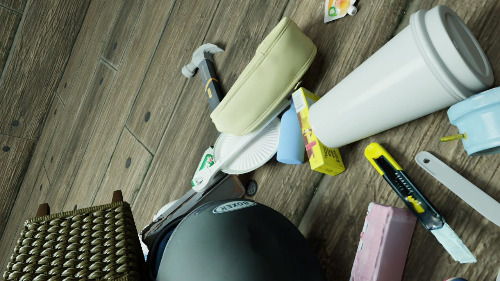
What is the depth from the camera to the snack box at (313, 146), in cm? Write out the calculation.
Opposite edges: (300, 87), (330, 175)
Physical span across the line of sight: about 15.5 cm
Span in pixels = sqrt((330 - 300)^2 + (175 - 87)^2) = 93 px
Focal length: about 360 px
Depth = focal length * physical span / span in pixels = 360 * 15.5 / 93 = 60.0 cm
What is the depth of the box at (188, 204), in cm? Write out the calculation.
Opposite edges: (139, 239), (239, 179)
Physical span across the line of sight: about 22.7 cm
Span in pixels = sqrt((239 - 139)^2 + (239 - 179)^2) = 117 px
Depth = focal length * physical span / span in pixels = 360 * 22.7 / 117 = 69.8 cm
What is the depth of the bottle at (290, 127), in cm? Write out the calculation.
Opposite edges: (292, 97), (283, 163)
Physical span across the line of sight: about 12.0 cm
Span in pixels = sqrt((292 - 283)^2 + (163 - 97)^2) = 67 px
Depth = focal length * physical span / span in pixels = 360 * 12.0 / 67 = 64.5 cm
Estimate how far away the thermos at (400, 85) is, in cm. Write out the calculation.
Opposite edges: (308, 116), (476, 38)
Physical span across the line of sight: about 25.7 cm
Span in pixels = sqrt((476 - 308)^2 + (116 - 38)^2) = 185 px
Depth = focal length * physical span / span in pixels = 360 * 25.7 / 185 = 50.0 cm
